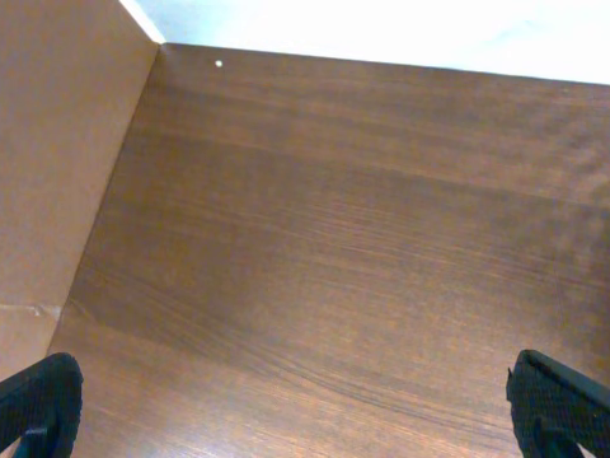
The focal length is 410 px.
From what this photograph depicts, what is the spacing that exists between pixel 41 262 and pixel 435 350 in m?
0.490

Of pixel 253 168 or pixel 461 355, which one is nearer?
pixel 461 355

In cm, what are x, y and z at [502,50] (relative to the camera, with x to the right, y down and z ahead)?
(23.0, -20.8, 47.4)

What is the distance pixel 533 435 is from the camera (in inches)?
3.36

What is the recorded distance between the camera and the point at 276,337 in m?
0.491

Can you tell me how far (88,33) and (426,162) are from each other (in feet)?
1.490

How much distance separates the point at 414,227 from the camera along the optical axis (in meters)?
0.488

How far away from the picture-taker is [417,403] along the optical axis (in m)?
0.439

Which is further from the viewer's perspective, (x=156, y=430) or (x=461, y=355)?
(x=156, y=430)

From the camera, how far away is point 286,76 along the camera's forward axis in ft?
1.903

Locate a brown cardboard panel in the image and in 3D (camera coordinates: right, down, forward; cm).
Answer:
[4,166], at (-33.0, -6.9, 45.4)

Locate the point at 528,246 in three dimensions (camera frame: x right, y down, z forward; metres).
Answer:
(0.249, 0.019, 0.455)

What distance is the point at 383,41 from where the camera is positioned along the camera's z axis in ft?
1.686

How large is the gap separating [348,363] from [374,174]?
22.8 cm

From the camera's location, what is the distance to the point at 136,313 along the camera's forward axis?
53.9cm

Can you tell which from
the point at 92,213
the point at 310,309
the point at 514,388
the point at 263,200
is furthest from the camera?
the point at 92,213

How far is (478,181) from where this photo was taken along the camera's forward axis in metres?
0.485

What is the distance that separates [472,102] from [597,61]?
0.135 m
